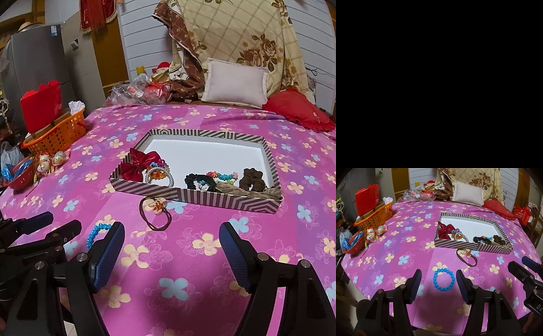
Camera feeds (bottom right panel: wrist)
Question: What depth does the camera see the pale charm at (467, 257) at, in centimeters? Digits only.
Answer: 24

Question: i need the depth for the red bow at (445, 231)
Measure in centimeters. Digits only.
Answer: 30

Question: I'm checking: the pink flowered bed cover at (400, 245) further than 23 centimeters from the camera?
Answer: Yes.

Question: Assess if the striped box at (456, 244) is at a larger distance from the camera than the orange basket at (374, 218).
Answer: No.

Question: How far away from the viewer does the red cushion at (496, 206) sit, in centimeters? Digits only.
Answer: 59

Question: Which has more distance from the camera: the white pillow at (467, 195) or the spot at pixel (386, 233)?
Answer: white pillow at (467, 195)

